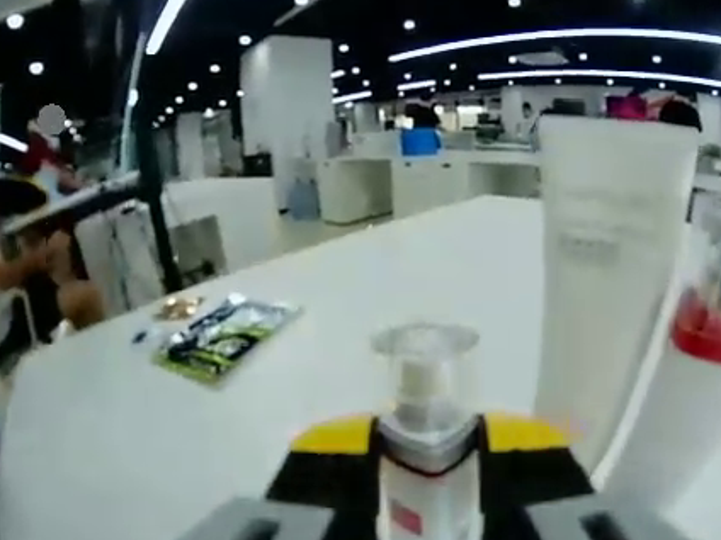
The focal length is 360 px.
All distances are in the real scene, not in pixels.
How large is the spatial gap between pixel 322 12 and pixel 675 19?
4.504m

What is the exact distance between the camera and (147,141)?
620mm

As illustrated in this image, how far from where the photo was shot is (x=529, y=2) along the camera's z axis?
9.922 ft

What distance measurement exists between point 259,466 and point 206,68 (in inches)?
237.87

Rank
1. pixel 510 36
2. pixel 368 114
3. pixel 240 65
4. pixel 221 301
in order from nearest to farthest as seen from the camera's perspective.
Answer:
pixel 221 301, pixel 510 36, pixel 240 65, pixel 368 114

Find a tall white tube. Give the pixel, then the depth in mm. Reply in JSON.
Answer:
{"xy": [614, 264], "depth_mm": 98}

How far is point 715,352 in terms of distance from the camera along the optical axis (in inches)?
2.53

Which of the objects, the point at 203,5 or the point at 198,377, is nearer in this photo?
the point at 198,377

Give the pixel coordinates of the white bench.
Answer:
[136, 435]

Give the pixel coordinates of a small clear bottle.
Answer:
[427, 442]

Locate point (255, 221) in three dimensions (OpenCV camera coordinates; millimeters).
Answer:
(-620, -276, 2022)

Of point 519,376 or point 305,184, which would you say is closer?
point 519,376

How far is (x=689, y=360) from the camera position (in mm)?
72

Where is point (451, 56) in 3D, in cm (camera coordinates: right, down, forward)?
(135.8, -354.0, 499.7)

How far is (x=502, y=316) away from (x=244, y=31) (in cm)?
520.4

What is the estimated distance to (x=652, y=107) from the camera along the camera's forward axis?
2888 millimetres

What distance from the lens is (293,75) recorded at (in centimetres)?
424.5

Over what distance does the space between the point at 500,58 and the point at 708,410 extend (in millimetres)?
6206

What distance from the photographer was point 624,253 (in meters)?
0.094

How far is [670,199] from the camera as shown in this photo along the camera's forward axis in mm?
78

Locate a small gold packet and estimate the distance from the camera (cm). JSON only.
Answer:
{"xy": [179, 306], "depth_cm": 45.0}
